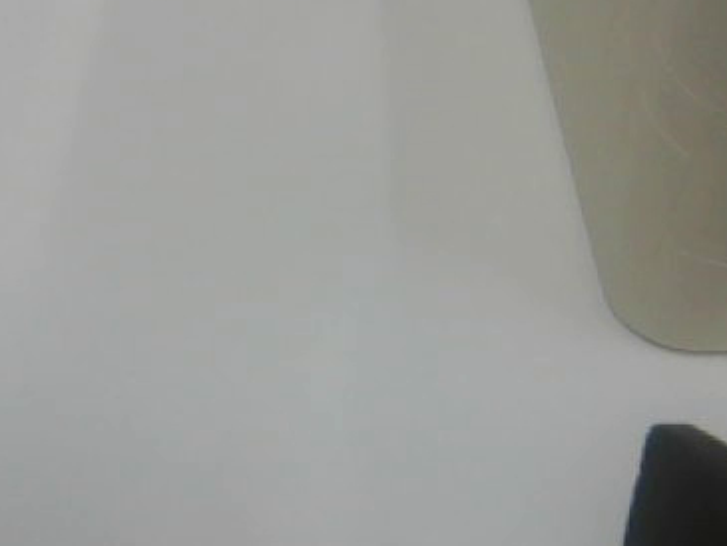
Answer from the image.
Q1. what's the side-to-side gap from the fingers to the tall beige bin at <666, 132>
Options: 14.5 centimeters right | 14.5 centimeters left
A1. 14.5 centimeters right

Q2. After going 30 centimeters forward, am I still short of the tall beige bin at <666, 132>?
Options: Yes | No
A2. No

